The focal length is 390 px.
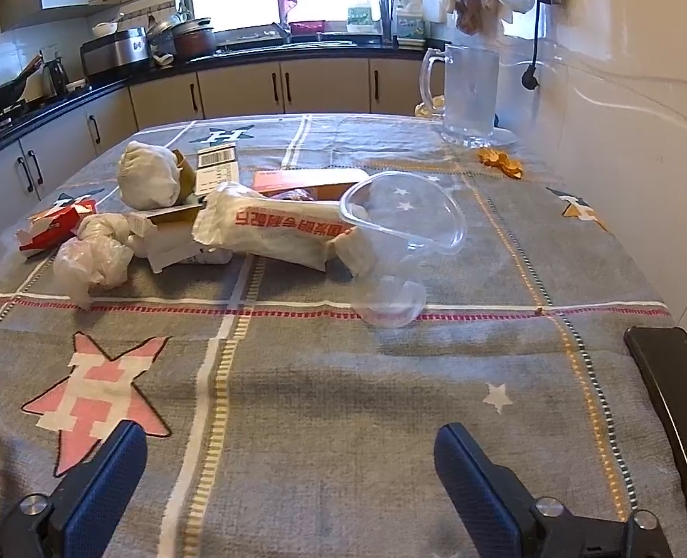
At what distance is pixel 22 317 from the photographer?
0.218 meters

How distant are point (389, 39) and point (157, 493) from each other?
6.908 feet

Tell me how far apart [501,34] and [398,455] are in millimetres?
1093

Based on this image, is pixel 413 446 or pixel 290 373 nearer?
pixel 413 446

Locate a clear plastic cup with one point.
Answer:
(396,236)

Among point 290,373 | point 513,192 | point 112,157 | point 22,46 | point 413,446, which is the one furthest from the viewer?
point 22,46

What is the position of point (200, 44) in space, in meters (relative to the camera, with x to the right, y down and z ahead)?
(-0.686, -1.248, 1.634)

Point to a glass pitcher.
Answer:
(468, 94)

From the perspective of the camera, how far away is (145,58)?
147.9cm

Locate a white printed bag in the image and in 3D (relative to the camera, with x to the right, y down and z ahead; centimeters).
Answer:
[278,232], at (-4.0, -2.9, 23.5)

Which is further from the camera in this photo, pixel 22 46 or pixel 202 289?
pixel 22 46

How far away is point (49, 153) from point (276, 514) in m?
1.410

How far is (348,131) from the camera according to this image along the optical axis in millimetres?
555

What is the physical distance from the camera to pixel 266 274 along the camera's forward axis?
26.3 centimetres

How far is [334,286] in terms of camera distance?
25.4cm

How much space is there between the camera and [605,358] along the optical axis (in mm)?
199

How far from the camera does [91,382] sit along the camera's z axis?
17.8 centimetres

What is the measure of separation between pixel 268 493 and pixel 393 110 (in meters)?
1.635

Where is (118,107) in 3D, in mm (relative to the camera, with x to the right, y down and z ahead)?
(-972, -807, 1389)

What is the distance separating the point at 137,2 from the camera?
1.566 metres
